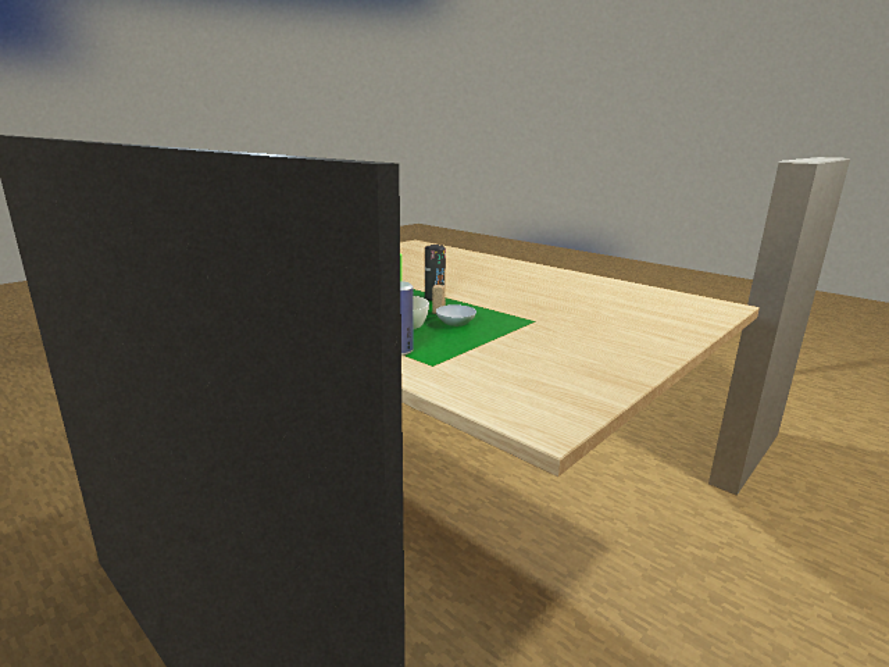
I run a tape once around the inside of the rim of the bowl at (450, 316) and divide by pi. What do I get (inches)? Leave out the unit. 3.4
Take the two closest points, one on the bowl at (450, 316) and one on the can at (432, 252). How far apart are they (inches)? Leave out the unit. 4.7
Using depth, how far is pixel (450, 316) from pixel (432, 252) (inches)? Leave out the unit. 7.2
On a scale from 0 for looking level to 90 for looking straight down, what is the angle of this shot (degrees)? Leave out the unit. 20
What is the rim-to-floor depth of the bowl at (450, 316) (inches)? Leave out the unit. 0.8
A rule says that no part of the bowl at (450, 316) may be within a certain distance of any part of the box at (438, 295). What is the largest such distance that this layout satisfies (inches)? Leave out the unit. 0.6
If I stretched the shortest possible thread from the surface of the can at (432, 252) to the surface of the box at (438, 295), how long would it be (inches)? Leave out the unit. 3.0
